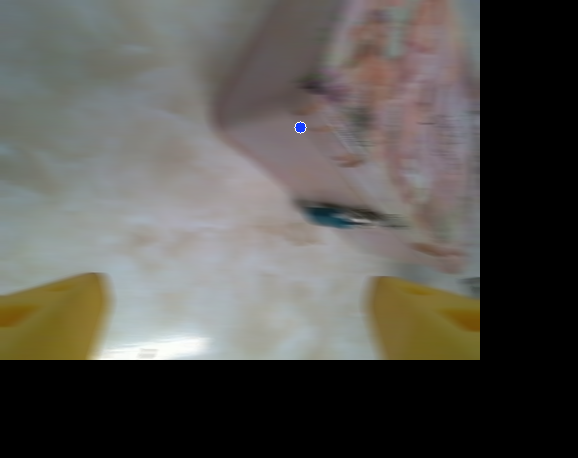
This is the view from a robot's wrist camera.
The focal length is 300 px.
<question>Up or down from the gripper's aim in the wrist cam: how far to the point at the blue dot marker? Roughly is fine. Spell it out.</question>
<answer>Thirty-two millimetres up</answer>
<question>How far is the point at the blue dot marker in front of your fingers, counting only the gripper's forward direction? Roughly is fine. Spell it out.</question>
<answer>Seventy-six millimetres</answer>
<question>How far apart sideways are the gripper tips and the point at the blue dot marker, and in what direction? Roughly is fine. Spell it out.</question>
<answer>Thirty-one millimetres right</answer>
